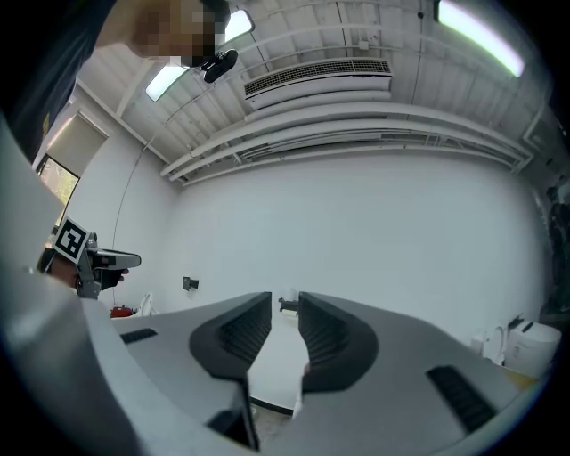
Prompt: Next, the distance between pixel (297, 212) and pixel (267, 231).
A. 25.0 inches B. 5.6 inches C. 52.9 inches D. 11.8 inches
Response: D. 11.8 inches

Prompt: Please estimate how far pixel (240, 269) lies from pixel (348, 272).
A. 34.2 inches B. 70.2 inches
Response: A. 34.2 inches

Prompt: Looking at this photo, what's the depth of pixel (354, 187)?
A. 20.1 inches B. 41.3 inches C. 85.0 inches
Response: B. 41.3 inches

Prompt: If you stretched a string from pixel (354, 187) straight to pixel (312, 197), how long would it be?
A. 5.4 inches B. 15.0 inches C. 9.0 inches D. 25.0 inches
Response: B. 15.0 inches

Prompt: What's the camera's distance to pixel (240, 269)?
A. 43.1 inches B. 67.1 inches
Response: A. 43.1 inches

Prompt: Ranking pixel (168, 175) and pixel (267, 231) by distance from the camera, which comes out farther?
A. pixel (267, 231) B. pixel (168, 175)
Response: B. pixel (168, 175)

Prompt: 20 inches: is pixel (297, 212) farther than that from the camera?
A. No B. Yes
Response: B. Yes

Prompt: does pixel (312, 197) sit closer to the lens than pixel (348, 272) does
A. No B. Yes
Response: A. No

